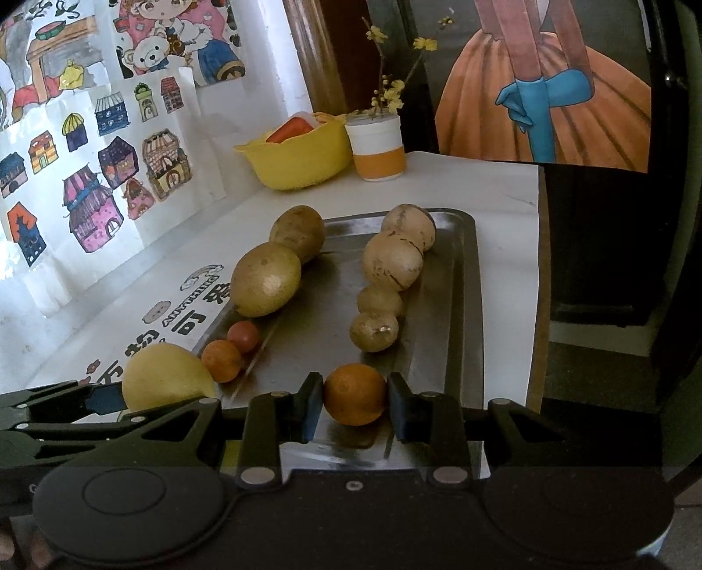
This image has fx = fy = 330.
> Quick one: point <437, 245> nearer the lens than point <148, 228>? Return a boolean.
True
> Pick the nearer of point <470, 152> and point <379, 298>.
point <379, 298>
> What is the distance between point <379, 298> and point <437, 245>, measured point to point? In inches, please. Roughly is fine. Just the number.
4
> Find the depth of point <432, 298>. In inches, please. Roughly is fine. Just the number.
9
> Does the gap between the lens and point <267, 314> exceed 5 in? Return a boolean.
True
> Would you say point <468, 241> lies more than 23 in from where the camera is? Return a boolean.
False
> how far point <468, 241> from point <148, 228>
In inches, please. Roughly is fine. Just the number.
17
